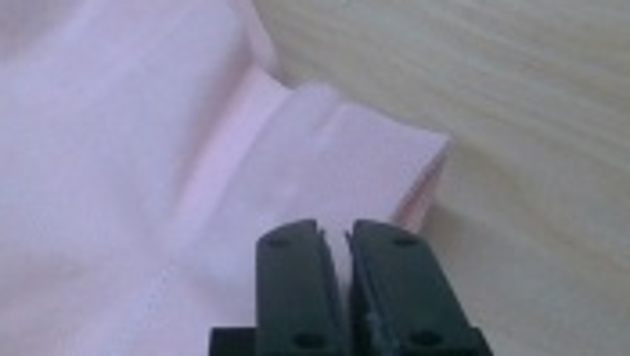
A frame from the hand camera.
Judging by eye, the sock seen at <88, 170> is 0.16 m from the camera.
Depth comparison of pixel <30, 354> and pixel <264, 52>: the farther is pixel <264, 52>.
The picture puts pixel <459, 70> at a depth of 0.17 m.
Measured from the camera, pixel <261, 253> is 0.09 m away.
